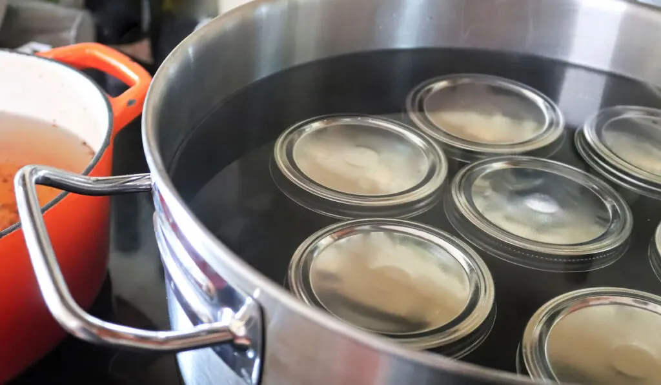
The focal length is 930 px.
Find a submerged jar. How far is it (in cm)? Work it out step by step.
Location: (397, 284)
Edges: (294, 254), (494, 311)
Apparent span = √((494 - 294)² + (311 - 254)²) = 208 px
Physical span ≈ 9.3 cm
Depth = focal length · physical span / apparent span = 930 · 9.3 / 208 = 41.6 cm
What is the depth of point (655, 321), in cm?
41.3
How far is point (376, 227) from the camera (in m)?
0.44
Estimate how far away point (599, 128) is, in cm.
51.2
